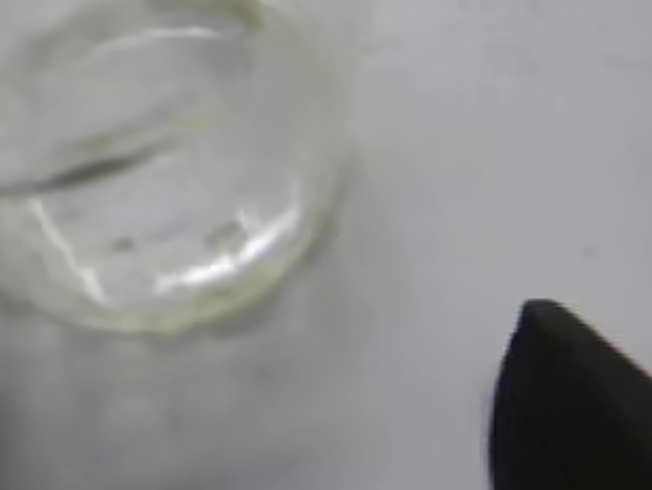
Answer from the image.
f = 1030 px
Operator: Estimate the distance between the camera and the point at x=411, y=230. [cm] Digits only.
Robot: 13.0
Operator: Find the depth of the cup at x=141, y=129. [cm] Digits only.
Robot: 13.5
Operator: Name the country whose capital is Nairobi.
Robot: Kenya
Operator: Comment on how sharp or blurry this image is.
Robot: The image is quite blurry, with soft edges and little fine detail.
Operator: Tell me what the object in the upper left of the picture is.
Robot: It is a clear, round, shiny object that looks like a transparent cup or dish, with a slight yellow-green tint.
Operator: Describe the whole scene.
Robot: A clear, rounded object with bright reflections sits on a pale grey surface and is partly cut off by the edge of the picture. A dark, tapered shape, likely a gripper finger, reaches in from the lower right. The rest of the surface is mostly empty.
